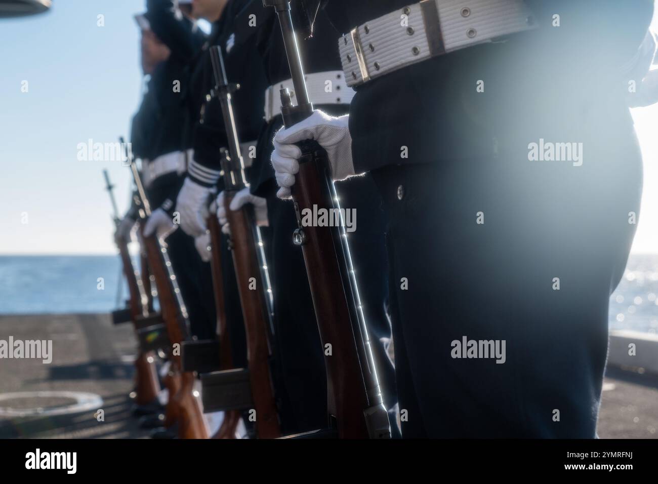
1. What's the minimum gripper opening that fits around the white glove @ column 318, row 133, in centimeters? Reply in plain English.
Measured across, the white glove @ column 318, row 133 comes to 9.4 cm.
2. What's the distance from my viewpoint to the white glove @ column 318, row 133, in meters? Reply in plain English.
The white glove @ column 318, row 133 appears at a camera distance of 1.605 m.
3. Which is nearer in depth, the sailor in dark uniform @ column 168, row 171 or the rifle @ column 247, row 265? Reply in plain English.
Depth-wise, of the sailor in dark uniform @ column 168, row 171 and the rifle @ column 247, row 265, the nearer is the rifle.
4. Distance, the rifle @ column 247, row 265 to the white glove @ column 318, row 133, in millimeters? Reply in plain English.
As the crow flies, the rifle @ column 247, row 265 to the white glove @ column 318, row 133 is 789 mm.
